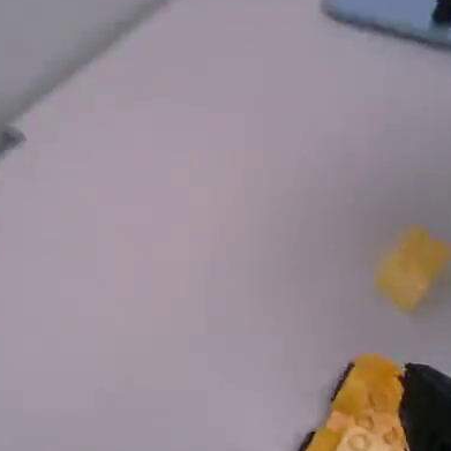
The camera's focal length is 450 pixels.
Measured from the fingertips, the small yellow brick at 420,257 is 26.2 cm away.
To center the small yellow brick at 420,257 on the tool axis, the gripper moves 16.1 cm to the right and 7.8 cm down.
